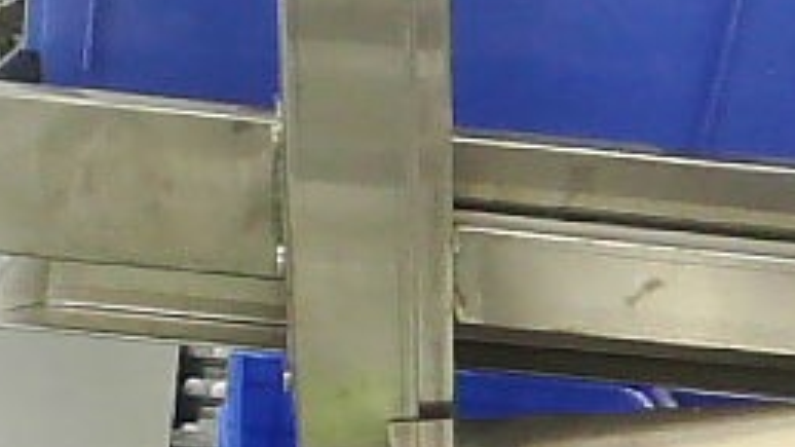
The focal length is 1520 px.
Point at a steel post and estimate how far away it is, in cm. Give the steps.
Position in the image: (365, 63)
Opposite edges: (283, 111), (452, 103)
Apparent span = √((452 - 283)² + (111 - 103)²) = 169 px
Physical span ≈ 6.1 cm
Depth = focal length · physical span / apparent span = 1520 · 6.1 / 169 = 54.9 cm
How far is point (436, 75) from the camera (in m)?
0.547
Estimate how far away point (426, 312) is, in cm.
57.3
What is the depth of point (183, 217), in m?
0.607
